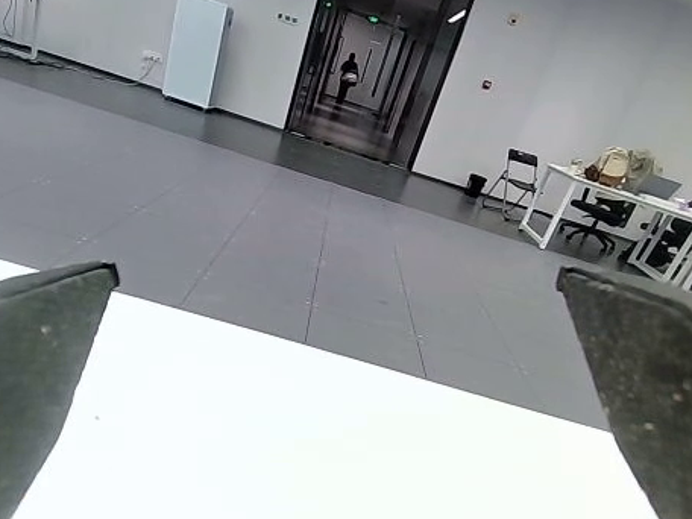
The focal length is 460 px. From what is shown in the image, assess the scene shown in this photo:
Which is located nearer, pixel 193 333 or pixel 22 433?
pixel 22 433

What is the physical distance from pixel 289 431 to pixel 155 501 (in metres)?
0.101

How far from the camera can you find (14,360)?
66mm

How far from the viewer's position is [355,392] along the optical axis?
1.302ft

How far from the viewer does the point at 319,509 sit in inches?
11.25

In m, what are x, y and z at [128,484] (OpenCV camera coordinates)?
(-0.122, 0.126, 0.261)

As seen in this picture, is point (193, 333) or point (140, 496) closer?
point (140, 496)

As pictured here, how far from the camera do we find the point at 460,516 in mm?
315

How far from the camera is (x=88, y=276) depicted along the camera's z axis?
0.279 feet

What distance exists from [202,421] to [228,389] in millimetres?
38

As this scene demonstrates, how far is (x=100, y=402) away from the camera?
30.4 cm

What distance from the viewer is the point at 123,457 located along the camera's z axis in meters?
0.274

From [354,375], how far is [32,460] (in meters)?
0.356

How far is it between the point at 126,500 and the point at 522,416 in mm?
346

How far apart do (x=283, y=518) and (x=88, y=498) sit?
0.346 ft

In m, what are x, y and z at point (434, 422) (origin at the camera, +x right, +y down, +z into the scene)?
(0.075, 0.138, 0.395)

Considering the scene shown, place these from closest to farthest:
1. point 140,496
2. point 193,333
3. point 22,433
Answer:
point 22,433
point 140,496
point 193,333

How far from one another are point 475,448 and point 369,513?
0.410 ft

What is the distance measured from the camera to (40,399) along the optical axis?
74mm

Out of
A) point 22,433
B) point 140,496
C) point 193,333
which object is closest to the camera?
point 22,433

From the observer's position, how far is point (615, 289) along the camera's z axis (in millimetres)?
79

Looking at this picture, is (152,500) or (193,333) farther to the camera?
(193,333)

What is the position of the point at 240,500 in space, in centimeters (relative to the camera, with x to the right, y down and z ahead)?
(-6.2, 14.1, 27.4)
